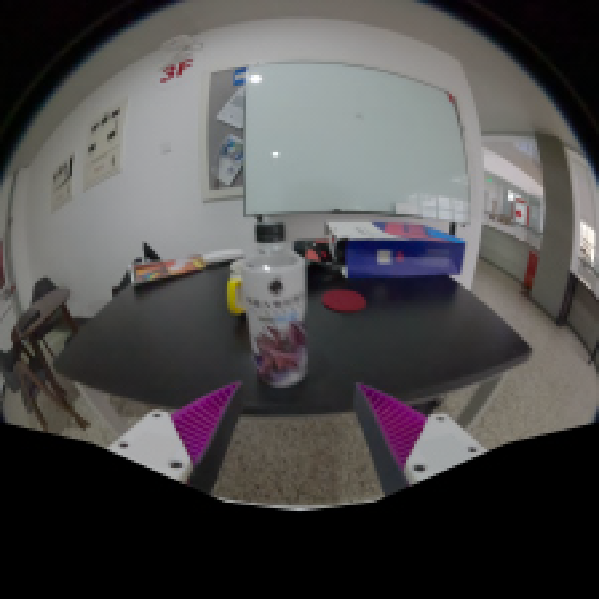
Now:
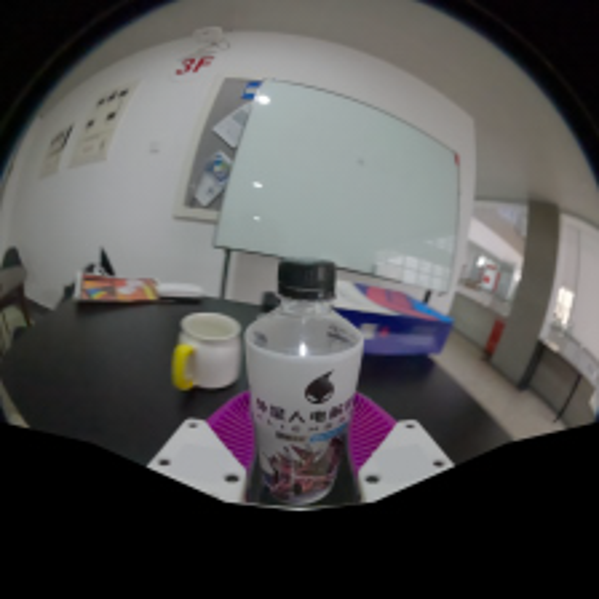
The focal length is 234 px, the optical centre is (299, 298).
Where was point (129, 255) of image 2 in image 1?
[169, 245]
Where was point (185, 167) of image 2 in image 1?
[201, 156]
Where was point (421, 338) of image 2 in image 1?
[437, 260]
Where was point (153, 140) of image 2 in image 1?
[163, 141]
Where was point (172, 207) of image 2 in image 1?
[199, 193]
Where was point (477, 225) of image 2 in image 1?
[496, 160]
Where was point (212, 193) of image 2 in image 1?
[233, 172]
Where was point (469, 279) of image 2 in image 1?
[502, 215]
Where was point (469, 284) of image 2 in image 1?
[503, 220]
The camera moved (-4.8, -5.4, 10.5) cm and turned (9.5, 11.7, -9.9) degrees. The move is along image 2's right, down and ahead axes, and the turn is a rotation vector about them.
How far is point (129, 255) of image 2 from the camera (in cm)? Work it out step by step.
Same point in image 1: (169, 245)
Lens distortion: too large to triangulate
Depth by eye ≈ 118.7 cm
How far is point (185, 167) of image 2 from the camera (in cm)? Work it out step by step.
Same point in image 1: (201, 156)
Lens distortion: too large to triangulate
Depth by eye ≈ 107.9 cm
